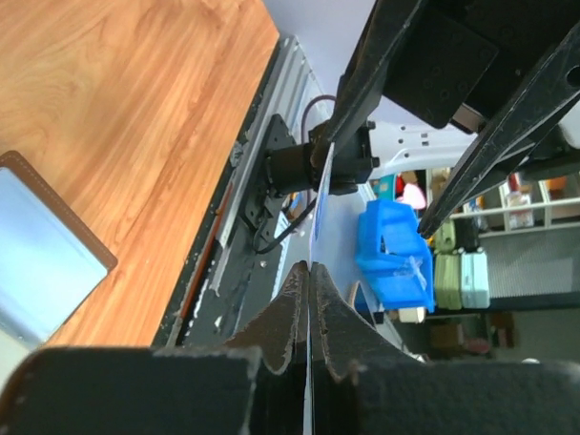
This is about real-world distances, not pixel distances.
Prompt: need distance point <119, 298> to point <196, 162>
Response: 16.8 cm

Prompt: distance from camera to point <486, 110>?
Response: 19.9 cm

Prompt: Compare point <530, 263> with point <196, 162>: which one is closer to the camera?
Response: point <196, 162>

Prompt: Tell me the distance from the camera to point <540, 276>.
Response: 422.0 cm

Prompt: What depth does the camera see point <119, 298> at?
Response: 33.4 cm

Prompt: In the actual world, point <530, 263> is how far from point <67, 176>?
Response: 489.1 cm

